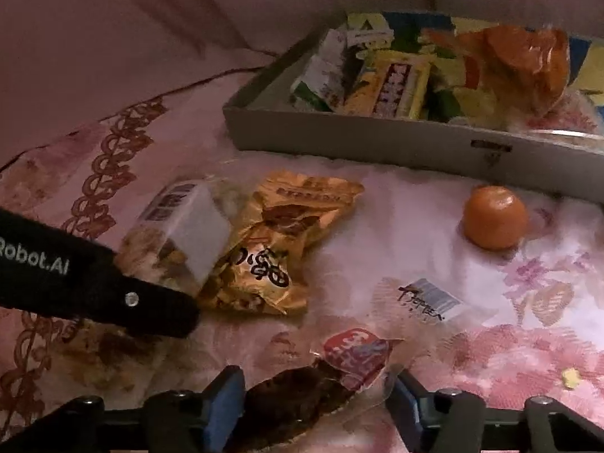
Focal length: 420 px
Q1. Okay, the gold packet versus the bed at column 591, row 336: which one's closer to the camera?
A1. The bed

Q2. How long is the barcode at its longest point?
A2. 2.8 centimetres

